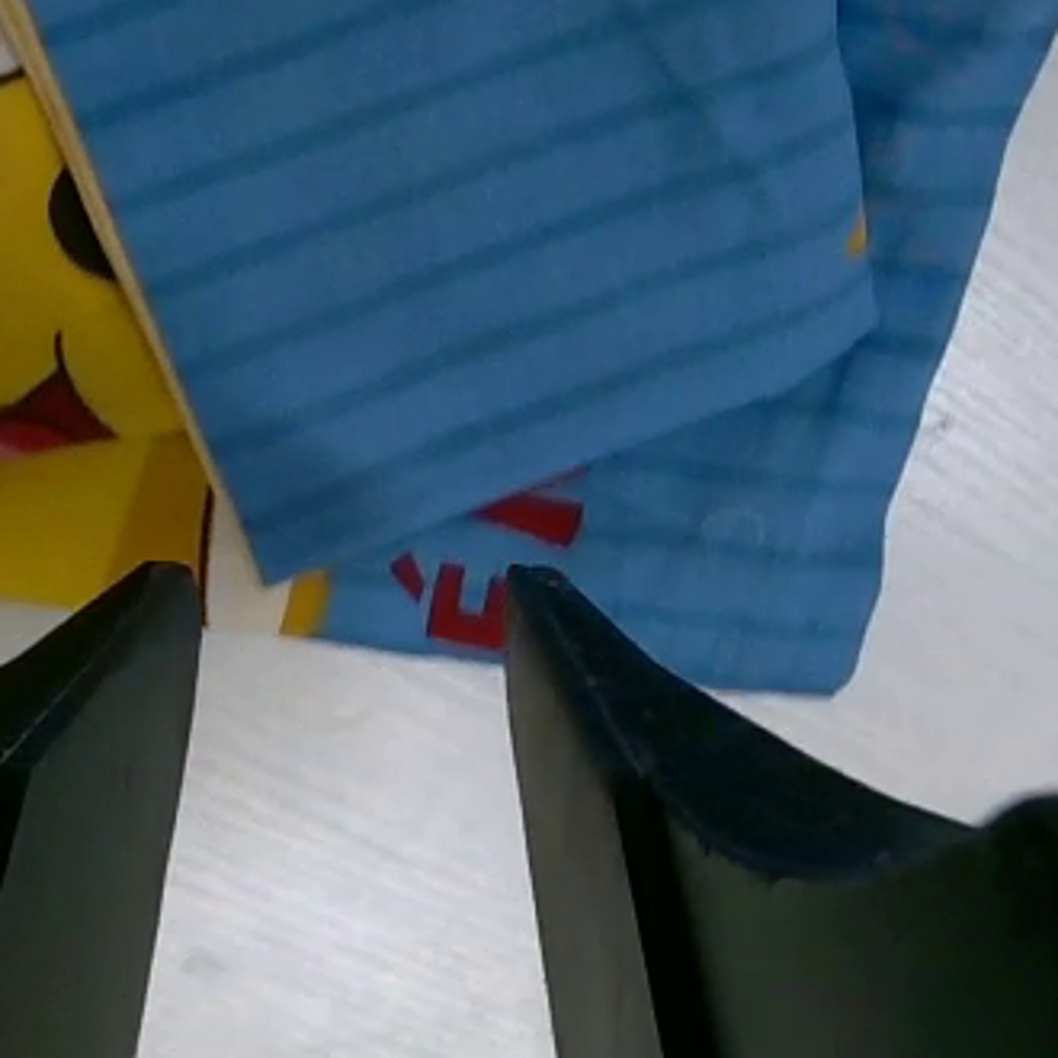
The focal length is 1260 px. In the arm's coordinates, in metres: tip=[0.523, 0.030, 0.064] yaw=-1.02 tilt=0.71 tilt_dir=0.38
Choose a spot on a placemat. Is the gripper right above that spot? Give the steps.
Placemat: pixel (415, 81)
Going straight down, the gripper lands at: (323, 535)
Gap right in the picture ≈ 0.012 m
Gap up in the picture ≈ 0.060 m
Picture right, in the arm's axes = (cos(yaw), sin(yaw)) = (cos(-1.02), sin(-1.02)) = (0.523, -0.852)
Picture up, in the arm's axes = (-sin(yaw), cos(yaw)) = (0.852, 0.523)
Move = gap right × picture right + gap up × picture up = 0.012 × (0.523, -0.852) + 0.060 × (0.852, 0.523) = (0.057, 0.021) m
New position = tip + move = (0.523, 0.030) + (0.057, 0.021) = (0.580, 0.051) m
Distance to move = √(0.057² + 0.021²) = 0.061 m
Lined up (within 0.02 m)? 0.061 ≥ 0.02, so no
